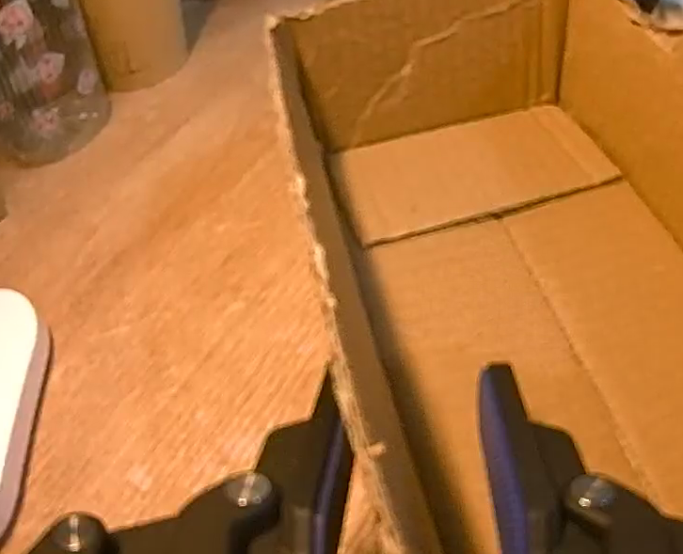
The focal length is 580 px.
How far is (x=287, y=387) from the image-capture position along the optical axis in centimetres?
16.7

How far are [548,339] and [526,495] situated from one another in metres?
0.087

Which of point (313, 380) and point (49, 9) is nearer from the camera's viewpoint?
point (313, 380)

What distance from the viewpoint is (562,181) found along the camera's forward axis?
19.8cm

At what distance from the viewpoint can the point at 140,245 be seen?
21.7 centimetres

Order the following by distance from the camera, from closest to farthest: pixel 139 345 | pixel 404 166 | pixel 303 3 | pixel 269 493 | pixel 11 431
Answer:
pixel 269 493, pixel 11 431, pixel 139 345, pixel 404 166, pixel 303 3

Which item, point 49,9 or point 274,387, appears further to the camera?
point 49,9

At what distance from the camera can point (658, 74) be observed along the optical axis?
0.524 feet

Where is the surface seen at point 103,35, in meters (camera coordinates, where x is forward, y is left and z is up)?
(0.275, 0.133, 0.127)

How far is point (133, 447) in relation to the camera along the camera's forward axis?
0.159m

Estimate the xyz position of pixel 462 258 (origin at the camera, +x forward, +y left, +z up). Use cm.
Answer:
(18.3, -3.9, 0.6)

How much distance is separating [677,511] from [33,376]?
19.3 cm

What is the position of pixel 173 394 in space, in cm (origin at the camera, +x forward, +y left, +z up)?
(17.0, 5.2, -3.6)

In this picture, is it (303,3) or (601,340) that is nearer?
(601,340)

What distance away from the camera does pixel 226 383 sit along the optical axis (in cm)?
17.1

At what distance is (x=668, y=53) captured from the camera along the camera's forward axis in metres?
0.152

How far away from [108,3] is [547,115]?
0.226 m

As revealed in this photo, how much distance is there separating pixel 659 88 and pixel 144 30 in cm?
25.6

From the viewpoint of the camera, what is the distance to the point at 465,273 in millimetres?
179

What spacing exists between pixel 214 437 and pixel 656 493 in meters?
0.121

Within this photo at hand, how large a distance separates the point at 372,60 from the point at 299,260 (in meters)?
0.078

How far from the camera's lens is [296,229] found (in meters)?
0.212

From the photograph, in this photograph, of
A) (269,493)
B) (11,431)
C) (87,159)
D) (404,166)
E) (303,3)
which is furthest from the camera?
(303,3)
